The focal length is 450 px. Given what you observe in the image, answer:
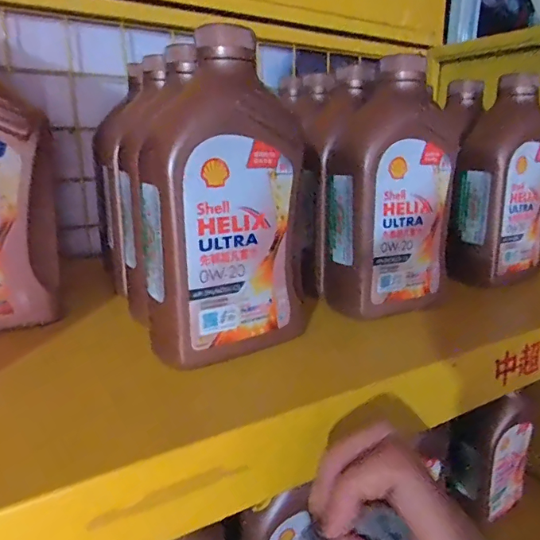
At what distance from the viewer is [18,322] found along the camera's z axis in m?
0.358

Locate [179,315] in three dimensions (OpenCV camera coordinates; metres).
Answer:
(-0.057, 0.028, 0.288)

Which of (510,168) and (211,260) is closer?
(211,260)

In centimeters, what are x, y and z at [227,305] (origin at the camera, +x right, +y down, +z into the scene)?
(-2.8, 2.3, 30.0)

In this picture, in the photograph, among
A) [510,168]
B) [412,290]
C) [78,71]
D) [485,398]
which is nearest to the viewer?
[485,398]

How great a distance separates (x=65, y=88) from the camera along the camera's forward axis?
0.520 m

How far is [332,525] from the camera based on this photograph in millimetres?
200

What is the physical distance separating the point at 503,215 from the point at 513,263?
0.178ft

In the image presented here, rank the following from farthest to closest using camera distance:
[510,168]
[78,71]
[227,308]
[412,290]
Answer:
[78,71] → [510,168] → [412,290] → [227,308]

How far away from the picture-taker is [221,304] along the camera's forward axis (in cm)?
29.7

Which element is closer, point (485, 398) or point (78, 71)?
point (485, 398)

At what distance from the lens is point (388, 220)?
0.364 m

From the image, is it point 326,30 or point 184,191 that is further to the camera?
point 326,30

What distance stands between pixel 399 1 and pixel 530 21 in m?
0.241

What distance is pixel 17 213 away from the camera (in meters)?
0.337

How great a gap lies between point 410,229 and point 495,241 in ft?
0.473

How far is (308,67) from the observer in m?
0.657

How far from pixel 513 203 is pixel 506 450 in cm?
34.0

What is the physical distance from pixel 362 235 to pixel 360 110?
12.9 centimetres

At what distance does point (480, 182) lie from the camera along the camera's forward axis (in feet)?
1.472

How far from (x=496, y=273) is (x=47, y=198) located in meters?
0.439

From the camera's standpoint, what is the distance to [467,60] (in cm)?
68.2

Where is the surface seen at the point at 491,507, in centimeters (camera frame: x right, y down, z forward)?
(29.9, 31.9, 60.5)
